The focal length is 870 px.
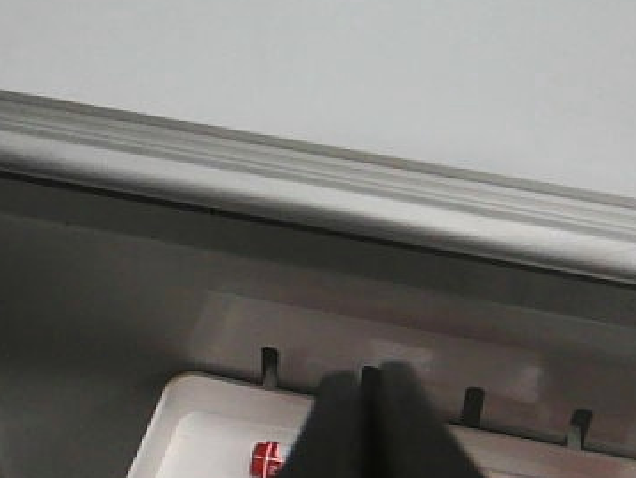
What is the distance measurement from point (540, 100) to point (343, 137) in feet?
0.17

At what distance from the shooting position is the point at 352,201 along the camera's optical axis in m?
0.22

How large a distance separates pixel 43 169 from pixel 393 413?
0.547 feet

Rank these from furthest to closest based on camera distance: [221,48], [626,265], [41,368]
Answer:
[41,368] → [221,48] → [626,265]

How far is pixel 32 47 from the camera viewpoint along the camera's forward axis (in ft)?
0.81

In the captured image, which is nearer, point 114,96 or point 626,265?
point 626,265

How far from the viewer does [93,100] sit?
24.3cm

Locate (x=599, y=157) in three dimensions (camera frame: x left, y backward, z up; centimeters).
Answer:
(-7.4, -22.5, 2.1)

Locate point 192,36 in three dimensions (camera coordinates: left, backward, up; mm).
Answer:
(34, -240, 56)

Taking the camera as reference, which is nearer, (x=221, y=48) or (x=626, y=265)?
(x=626, y=265)

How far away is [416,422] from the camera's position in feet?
0.32

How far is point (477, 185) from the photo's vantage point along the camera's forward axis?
0.729 ft

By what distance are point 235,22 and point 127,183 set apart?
0.174ft

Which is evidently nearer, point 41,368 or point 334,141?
point 334,141

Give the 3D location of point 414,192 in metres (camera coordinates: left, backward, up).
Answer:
(-0.025, -0.222, 0.012)

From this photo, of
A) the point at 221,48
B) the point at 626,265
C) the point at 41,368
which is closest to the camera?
the point at 626,265

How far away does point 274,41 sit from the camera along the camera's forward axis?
23.7 cm

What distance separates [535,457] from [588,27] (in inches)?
7.28

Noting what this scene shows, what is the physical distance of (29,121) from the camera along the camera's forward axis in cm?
24.3

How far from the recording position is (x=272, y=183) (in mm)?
226

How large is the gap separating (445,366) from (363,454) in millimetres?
245

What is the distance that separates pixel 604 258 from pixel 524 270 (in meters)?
0.02

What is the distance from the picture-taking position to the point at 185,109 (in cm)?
23.9
